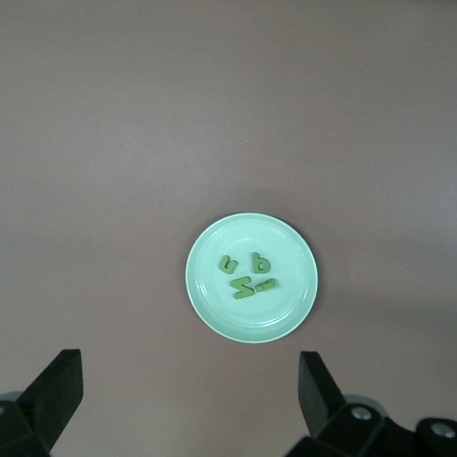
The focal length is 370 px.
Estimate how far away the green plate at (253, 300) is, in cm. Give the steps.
Physical size: about 19.9 cm
Edges: (186, 278), (317, 278)
Size in the image = 317 - 186 = 131 px
Distance from the camera = focal length * physical size / size in the image = 370 * 19.9 / 131 = 56.2 cm
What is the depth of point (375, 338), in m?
0.552
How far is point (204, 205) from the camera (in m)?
0.587
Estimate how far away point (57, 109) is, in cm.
62.3
